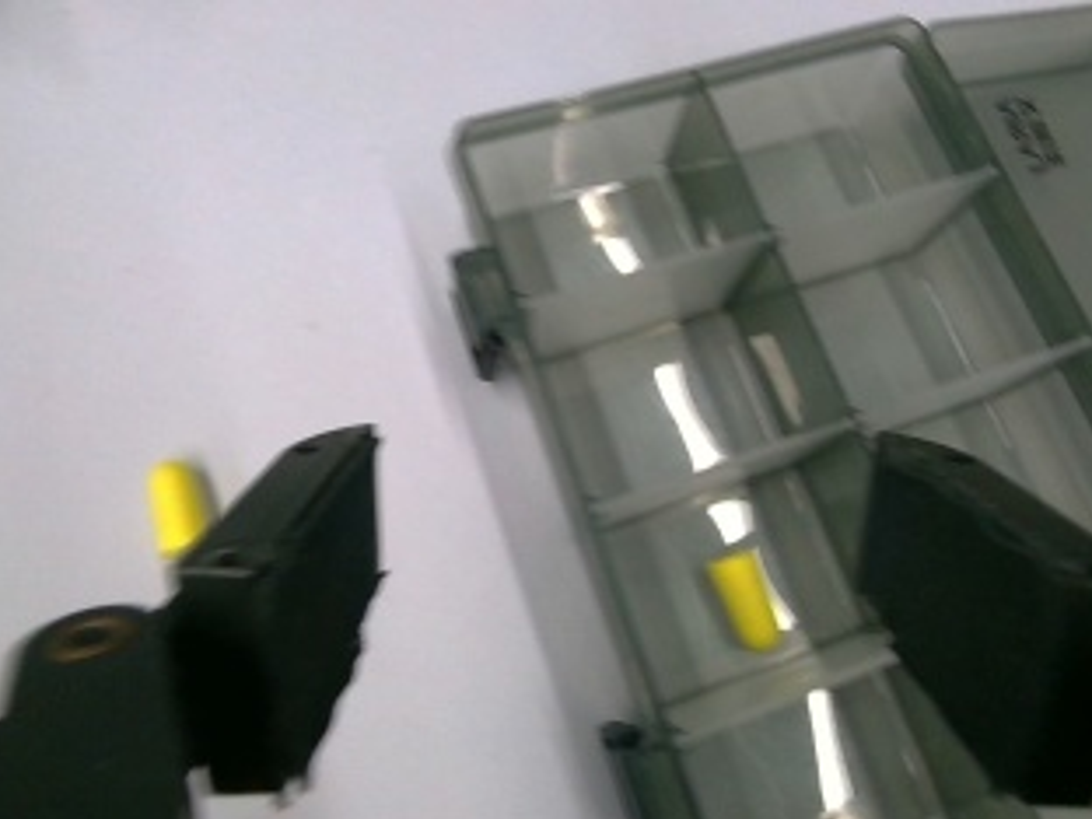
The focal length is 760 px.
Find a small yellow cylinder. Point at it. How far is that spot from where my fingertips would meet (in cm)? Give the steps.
Where the fingertips would meet: pixel (605, 464), depth ≈ 11.2 cm
Small yellow cylinder: pixel (747, 600), depth ≈ 18.6 cm
Ahead = object depth − fingertip depth = 18.6 − 11.2 = 7.4 cm
Right of the fingertips ≈ 4.1 cm
Down from the fingertips ≈ 3.8 cm
Total distance = √(ahead² + right² + down²) = √(7.4² + 4.1² + 3.8²) = 9.3 cm
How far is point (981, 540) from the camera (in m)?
0.074
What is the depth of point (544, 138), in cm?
19.5
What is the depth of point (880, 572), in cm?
9.4
